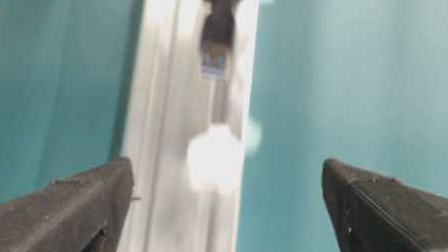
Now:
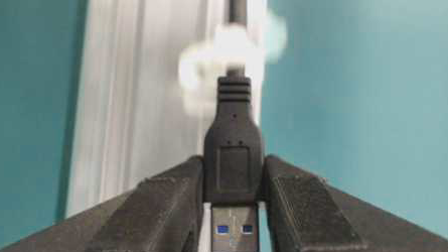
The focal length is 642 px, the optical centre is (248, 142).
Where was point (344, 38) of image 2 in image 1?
[300, 141]
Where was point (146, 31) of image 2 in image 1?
[165, 130]
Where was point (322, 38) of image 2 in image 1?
[285, 140]
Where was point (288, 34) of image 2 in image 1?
[261, 137]
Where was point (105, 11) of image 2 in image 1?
[138, 116]
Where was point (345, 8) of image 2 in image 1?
[302, 120]
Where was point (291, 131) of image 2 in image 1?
[261, 203]
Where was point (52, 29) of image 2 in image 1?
[98, 126]
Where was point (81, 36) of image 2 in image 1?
[117, 132]
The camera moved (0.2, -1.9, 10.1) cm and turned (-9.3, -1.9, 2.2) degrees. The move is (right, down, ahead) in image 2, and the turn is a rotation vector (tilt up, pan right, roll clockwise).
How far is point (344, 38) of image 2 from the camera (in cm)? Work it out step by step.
Match in image 1: (300, 141)
Lens distortion: small
Without the rotation = (300, 141) rotated by (9.3, 1.9, -2.2) degrees = (320, 33)
Disparity in x = 320 - 344 = -24 px
Pixels from centre = 320 - 248 = 72 px
Depth = (focal length · move right - pixels from centre · move ahead) / disparity = (642 · 0.2 - 72 · 10.1) / (-24) = (128.4 - 727.2) / (-24) = -598.8 / (-24) = 24.9 cm
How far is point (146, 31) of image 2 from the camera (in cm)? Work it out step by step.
Match in image 1: (165, 130)
Lens distortion: small
Without the rotation = (165, 130) rotated by (9.3, 1.9, -2.2) degrees = (183, 28)
Disparity in x = 183 - 146 = 37 px
Pixels from centre = 183 - 248 = -65 px
Depth = (focal length · move right - pixels from centre · move ahead) / disparity = (642 · 0.2 - (-65) · 10.1) / 37 = (128.4 - (-656.5)) / 37 = 784.9 / 37 = 21.2 cm
